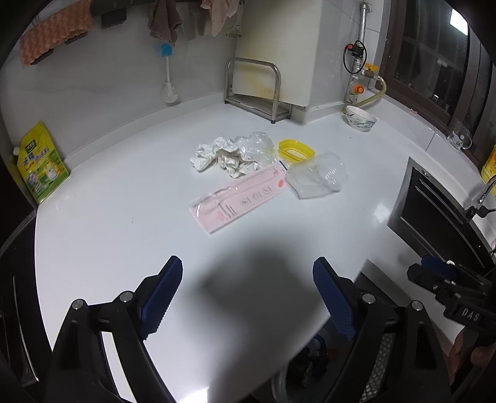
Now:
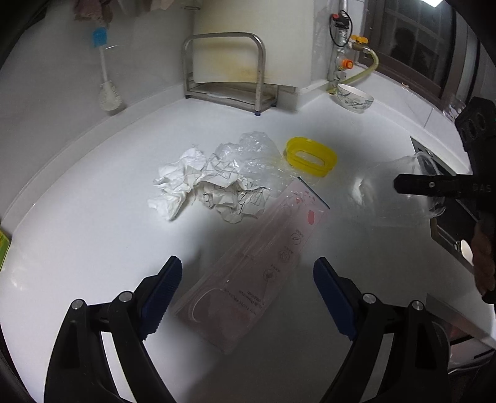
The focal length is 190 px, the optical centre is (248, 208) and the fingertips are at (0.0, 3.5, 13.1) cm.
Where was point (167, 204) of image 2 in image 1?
[200, 161]
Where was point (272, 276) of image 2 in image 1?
[245, 203]
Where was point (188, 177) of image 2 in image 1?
[214, 149]
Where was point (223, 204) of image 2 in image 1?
[229, 164]
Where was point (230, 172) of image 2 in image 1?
[235, 146]
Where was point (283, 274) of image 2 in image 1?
[253, 204]
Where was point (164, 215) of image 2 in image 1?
[197, 167]
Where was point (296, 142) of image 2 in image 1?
[289, 142]
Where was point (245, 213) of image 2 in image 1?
[241, 172]
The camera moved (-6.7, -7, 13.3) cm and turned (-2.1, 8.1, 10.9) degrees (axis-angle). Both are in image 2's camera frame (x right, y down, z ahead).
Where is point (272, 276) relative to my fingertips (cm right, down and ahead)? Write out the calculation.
Match in image 1: (245, 203)
Lens distortion: small
Without the rotation = (245, 203) rotated by (2.1, -8.1, -10.9) degrees = (216, 199)
Shift in y = 199 - 276 = -77 px
Pixels from centre = 199 - 208 = -9 px
Depth = (focal length * move down - pixels from centre * move ahead) / shift = (190 * (-7) - (-9) * 13.3) / (-77) = (-1330 - (-119.7)) / (-77) = -1210.3 / (-77) = 15.7 cm
Right of the camera: about 2.1 cm
Down from the camera: about 6.0 cm
Offset = (right, down, depth) - fingertips = (2.1, 6.0, 15.7) - (0.0, 3.5, 13.1) = (2.1, 2.5, 2.6) cm
Between the fingers? no
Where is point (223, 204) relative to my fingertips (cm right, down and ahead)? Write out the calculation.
Match in image 1: (229, 164)
Lens distortion: small
Without the rotation = (229, 164) rotated by (2.1, -8.1, -10.9) degrees = (192, 162)
Shift in y = 162 - 204 = -42 px
Pixels from centre = 162 - 208 = -46 px
Depth = (focal length * move down - pixels from centre * move ahead) / shift = (190 * (-7) - (-46) * 13.3) / (-42) = (-1330 - (-611.8)) / (-42) = -718.2 / (-42) = 17.1 cm
Right of the camera = (x - centre x) * depth / focal length = (223 - 248) * 17.1 / 190 = -2.3 cm
Down from the camera = (y - centre y) * depth / focal length = (204 - 208) * 17.1 / 190 = -0.4 cm
Offset = (right, down, depth) - fingertips = (-2.3, -0.4, 17.1) - (0.0, 3.5, 13.1) = (-2.3, -3.9, 4.0) cm
Between the fingers? no
